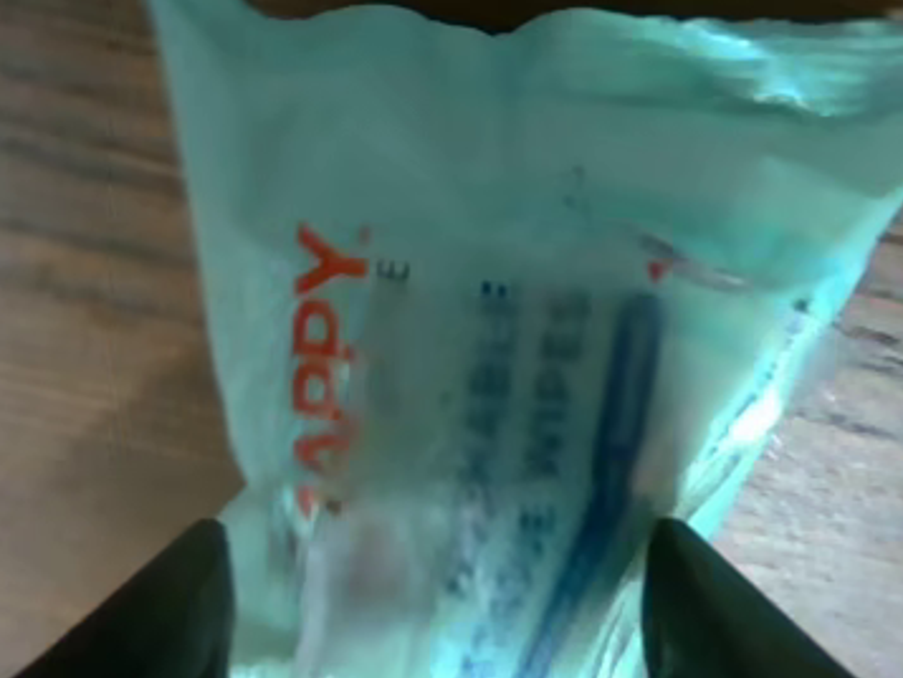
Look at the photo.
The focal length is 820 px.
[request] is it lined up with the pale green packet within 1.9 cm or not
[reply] no
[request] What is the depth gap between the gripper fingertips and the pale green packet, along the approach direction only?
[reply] approx. 1.0 cm
